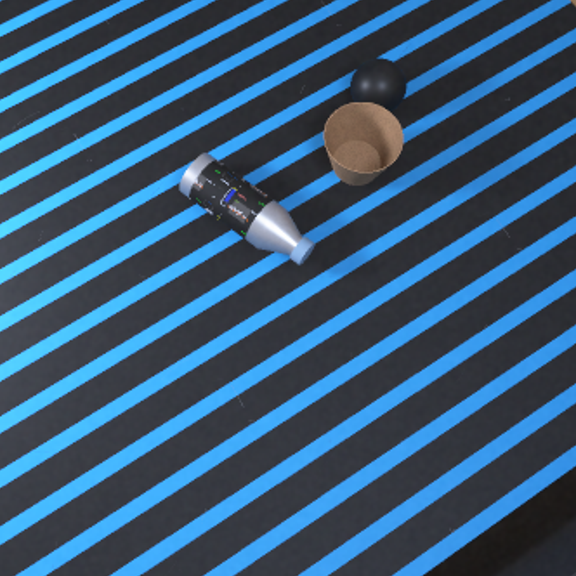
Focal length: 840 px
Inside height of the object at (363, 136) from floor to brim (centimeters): 6.4
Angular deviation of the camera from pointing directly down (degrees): 18
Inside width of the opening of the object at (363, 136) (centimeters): 8.7
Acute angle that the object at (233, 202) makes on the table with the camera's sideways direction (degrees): 37
